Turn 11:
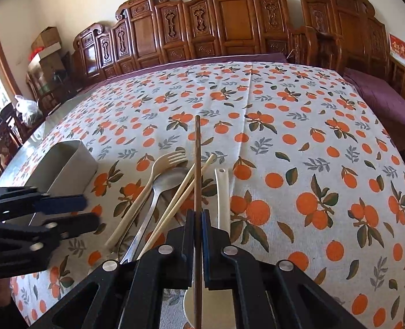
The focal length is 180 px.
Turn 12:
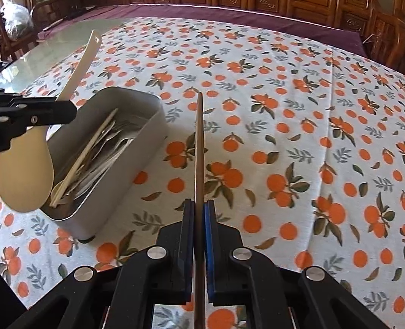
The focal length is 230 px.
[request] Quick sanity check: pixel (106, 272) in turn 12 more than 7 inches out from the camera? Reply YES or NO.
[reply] NO
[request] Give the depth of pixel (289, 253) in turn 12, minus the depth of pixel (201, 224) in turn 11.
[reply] 4.3 inches
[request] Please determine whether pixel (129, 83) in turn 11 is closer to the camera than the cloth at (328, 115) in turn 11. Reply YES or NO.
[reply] NO
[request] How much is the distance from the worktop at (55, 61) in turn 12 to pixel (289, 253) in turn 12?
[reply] ~29.7 inches
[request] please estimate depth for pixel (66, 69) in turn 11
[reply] ~54.0 inches
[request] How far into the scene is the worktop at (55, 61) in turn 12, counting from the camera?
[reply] ~22.1 inches
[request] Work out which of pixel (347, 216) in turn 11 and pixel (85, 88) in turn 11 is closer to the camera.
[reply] pixel (347, 216) in turn 11
